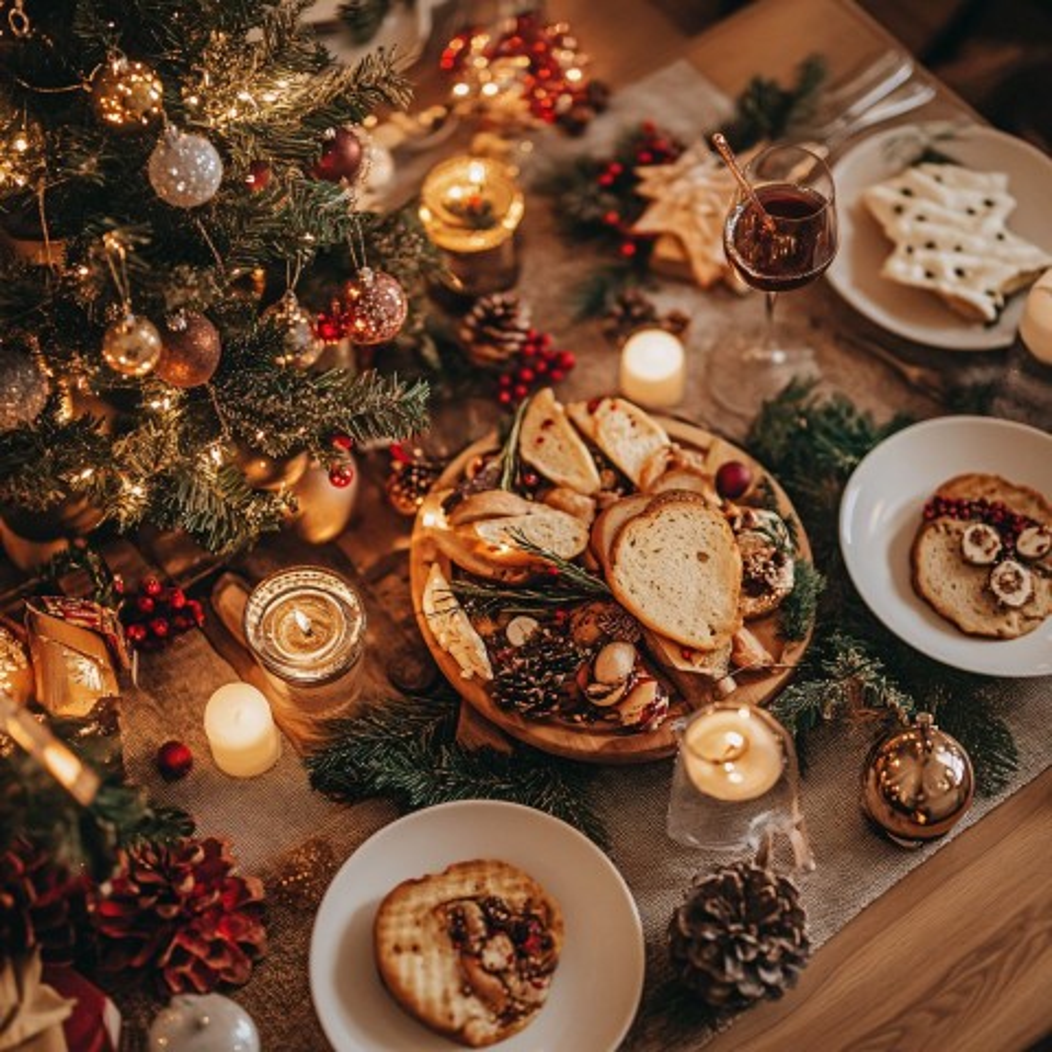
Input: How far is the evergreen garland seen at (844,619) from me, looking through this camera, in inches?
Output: 58.1 inches
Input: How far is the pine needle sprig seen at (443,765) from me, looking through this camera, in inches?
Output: 55.2 inches
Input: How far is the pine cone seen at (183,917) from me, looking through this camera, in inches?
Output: 51.9 inches
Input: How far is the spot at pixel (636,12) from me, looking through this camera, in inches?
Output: 73.2 inches
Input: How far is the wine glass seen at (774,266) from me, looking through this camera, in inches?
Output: 57.0 inches
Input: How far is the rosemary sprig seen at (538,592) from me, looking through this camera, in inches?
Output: 56.3 inches
